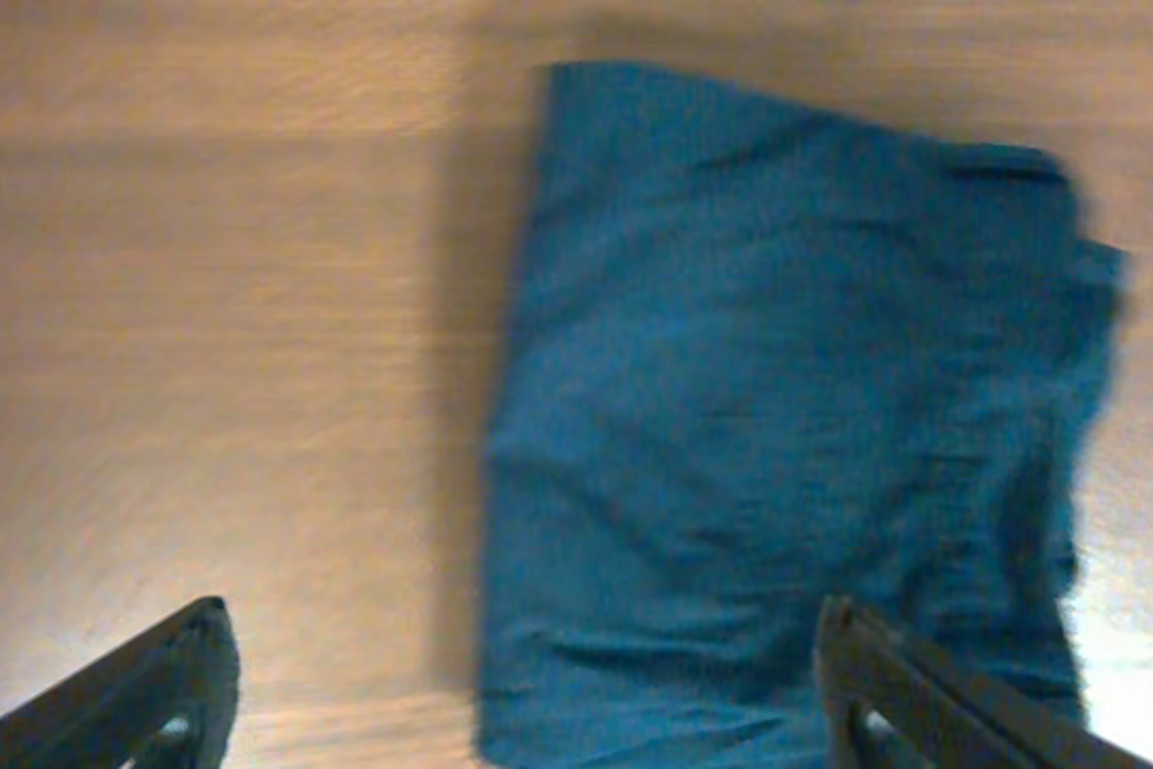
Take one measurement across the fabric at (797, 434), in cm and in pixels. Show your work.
Actual size: about 22.9 cm
Opposite edges: (499, 408), (1075, 459)
Size in the image = sqrt((1075 - 499)^2 + (459 - 408)^2) = 578 px
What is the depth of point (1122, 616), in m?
0.330
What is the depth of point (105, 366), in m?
0.276
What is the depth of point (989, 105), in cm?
29.6
